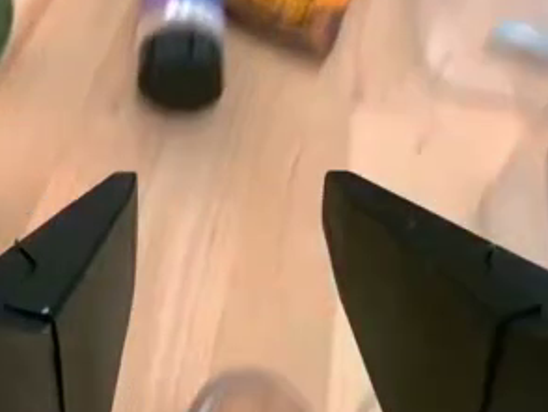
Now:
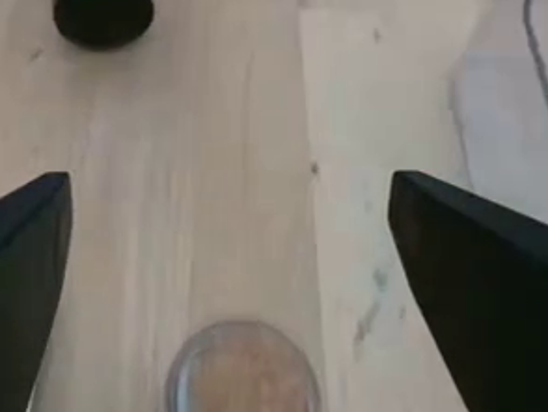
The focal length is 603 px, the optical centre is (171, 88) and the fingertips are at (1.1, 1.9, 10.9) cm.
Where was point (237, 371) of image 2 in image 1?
out of view
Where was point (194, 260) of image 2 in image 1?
[225, 312]
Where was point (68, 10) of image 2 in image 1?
[150, 75]
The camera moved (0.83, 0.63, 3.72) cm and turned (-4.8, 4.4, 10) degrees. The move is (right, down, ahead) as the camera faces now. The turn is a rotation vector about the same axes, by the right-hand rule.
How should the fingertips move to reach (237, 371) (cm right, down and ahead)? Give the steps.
In image 1: out of view, so can't triangulate
Depth ~ 15.0 cm
Right of the camera = (x - centre x) * depth / focal length = (237 - 171) * 15.0 / 603 = 1.6 cm
Down from the camera = (y - centre y) * depth / focal length = (371 - 88) * 15.0 / 603 = 7.0 cm
Offset = (right, down, depth) - fingertips = (1.6, 7.0, 15.0) - (1.1, 1.9, 10.9) = (0.5, 5.1, 4.1) cm
Is that point where the fingertips would close? no
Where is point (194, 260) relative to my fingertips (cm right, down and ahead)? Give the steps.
In image 1: (225, 312)
Lens distortion: small
Without the rotation = (225, 312) rotated by (4.8, -4.4, -10) degrees = (210, 247)
Disparity in x = 210 - 194 = 16 px
Pixels from centre = 210 - 171 = 39 px
Depth = (focal length * move right - pixels from centre * move ahead) / disparity = (603 * 0.83 - 39 * 3.72) / 16 = (500.49 - 145.08) / 16 = 355.41 / 16 = 22.2 cm
Right of the camera = (x - centre x) * depth / focal length = (194 - 171) * 22.2 / 603 = 0.8 cm
Down from the camera = (y - centre y) * depth / focal length = (260 - 88) * 22.2 / 603 = 6.3 cm
Offset = (right, down, depth) - fingertips = (0.8, 6.3, 22.2) - (1.1, 1.9, 10.9) = (-0.3, 4.4, 11.3) cm
Is that point where the fingertips would close? no
